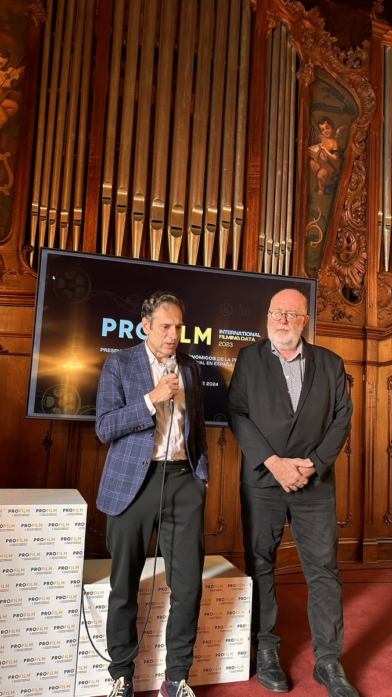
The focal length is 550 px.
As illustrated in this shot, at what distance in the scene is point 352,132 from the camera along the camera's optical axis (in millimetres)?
4777

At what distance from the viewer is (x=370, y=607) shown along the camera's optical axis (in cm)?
338

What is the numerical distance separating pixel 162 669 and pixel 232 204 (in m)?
3.07

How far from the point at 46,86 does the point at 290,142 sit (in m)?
1.89

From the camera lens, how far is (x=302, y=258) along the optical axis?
14.5 feet

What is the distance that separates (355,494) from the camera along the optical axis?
451cm

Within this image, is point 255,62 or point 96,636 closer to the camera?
point 96,636

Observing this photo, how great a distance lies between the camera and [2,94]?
155 inches

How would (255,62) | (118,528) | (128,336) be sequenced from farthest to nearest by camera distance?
(255,62), (128,336), (118,528)

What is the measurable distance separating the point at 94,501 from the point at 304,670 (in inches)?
69.5

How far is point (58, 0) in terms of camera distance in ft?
12.9

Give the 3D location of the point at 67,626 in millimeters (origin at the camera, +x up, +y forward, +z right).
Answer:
(-1109, 2199, -512)

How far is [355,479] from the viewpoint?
179 inches

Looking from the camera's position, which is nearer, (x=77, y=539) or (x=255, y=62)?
(x=77, y=539)

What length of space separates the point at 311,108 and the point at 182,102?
131cm

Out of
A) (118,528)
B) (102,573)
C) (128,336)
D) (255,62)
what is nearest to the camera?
(118,528)

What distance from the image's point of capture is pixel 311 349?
101 inches

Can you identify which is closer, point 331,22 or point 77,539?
point 77,539

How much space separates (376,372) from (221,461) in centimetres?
158

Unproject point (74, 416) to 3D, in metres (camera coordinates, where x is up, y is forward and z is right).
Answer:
(-0.43, 3.48, -0.77)

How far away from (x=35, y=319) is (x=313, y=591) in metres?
2.25

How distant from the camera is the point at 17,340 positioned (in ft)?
12.3

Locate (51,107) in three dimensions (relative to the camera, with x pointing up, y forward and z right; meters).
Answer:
(1.67, 3.82, -1.00)
